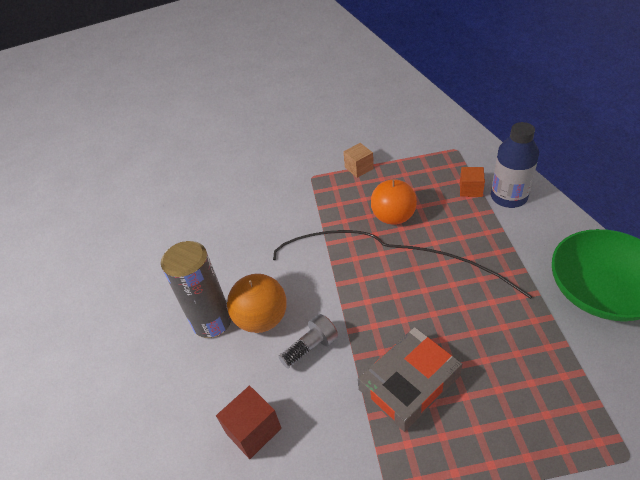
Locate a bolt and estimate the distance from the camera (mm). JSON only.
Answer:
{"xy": [310, 340], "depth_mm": 640}

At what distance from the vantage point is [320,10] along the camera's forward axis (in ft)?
4.241

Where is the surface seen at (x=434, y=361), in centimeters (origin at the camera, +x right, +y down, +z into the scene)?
(12.8, 13.6, 60.2)

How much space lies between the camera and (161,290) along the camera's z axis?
75.2 centimetres

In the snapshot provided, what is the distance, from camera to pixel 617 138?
2.001m

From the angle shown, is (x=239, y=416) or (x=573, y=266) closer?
(x=239, y=416)

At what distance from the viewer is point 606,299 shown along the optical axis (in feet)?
2.173

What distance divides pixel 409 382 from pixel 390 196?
0.882 feet

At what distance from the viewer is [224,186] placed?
0.889m

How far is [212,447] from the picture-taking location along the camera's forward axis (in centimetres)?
59.2

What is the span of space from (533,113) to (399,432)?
1894mm

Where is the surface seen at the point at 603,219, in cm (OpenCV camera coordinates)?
(91.8, -6.6, 174.2)

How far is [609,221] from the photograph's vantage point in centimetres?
173.3

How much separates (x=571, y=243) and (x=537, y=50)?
2.089 metres

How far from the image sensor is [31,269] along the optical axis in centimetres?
80.6

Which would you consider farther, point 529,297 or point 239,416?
point 529,297

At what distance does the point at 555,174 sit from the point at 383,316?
1.474 m

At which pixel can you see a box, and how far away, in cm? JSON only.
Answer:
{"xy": [409, 378], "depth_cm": 59.2}

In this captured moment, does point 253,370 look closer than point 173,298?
Yes
